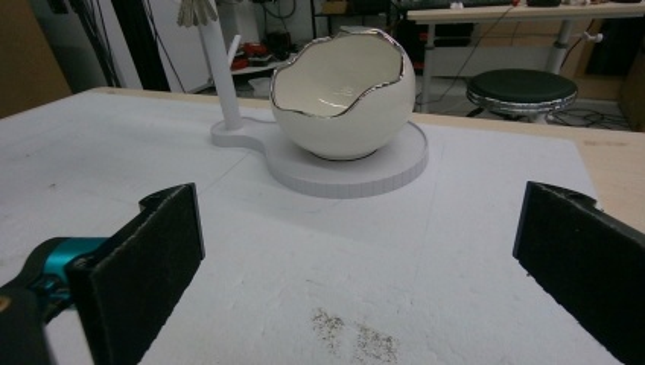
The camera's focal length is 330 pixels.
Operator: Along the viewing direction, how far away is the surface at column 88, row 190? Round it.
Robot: 33 centimetres
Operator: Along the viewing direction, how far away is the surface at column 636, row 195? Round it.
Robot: 29 centimetres
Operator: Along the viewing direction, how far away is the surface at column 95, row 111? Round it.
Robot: 53 centimetres
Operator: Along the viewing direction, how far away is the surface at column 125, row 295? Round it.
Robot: 6 centimetres
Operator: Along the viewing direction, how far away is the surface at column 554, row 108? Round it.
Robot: 97 centimetres
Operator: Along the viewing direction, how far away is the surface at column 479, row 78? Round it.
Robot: 113 centimetres
